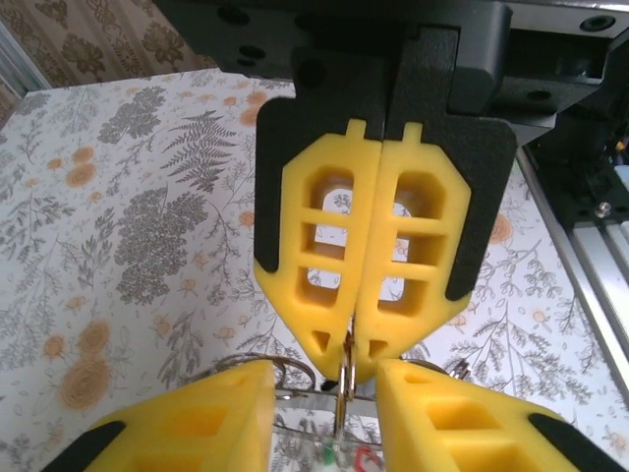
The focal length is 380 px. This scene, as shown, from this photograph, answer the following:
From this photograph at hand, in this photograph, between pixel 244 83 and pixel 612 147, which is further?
pixel 244 83

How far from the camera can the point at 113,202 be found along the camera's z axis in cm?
46.0

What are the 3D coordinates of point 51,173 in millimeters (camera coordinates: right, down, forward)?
(-355, -84, 505)

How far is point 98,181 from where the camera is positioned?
485 millimetres

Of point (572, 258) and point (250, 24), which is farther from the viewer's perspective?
point (572, 258)

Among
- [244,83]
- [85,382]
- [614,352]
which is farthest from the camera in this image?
[244,83]

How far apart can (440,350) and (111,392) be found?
28.2 centimetres

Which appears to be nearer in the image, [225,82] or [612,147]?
[612,147]

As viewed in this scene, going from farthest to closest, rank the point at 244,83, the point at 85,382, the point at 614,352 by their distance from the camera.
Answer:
the point at 244,83
the point at 85,382
the point at 614,352

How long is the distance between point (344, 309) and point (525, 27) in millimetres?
74

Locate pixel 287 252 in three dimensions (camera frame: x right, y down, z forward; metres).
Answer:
(-0.007, 0.004, 0.087)

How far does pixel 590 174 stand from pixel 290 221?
41.5cm

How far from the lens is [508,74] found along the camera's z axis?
0.301 ft

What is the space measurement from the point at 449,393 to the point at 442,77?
60 millimetres

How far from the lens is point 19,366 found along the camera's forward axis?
0.351 m

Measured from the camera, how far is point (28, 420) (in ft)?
1.056

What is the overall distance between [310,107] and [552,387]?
31.1cm

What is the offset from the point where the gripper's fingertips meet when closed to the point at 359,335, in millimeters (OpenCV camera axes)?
(8, -11, -2)

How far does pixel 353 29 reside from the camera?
3.05 inches

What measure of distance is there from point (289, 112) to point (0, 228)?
53.6cm

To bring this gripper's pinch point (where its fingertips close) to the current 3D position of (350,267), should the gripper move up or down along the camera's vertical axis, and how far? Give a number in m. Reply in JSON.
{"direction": "up", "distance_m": 0.027}

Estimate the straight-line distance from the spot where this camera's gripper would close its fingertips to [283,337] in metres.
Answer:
0.251

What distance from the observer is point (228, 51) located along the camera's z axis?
9.2 cm

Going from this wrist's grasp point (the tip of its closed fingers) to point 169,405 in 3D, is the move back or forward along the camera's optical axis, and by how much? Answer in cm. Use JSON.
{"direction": "back", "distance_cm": 2.4}

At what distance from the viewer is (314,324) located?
0.092 m

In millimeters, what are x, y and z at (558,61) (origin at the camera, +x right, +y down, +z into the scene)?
(57, -42, 90)

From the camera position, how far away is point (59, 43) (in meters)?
0.627
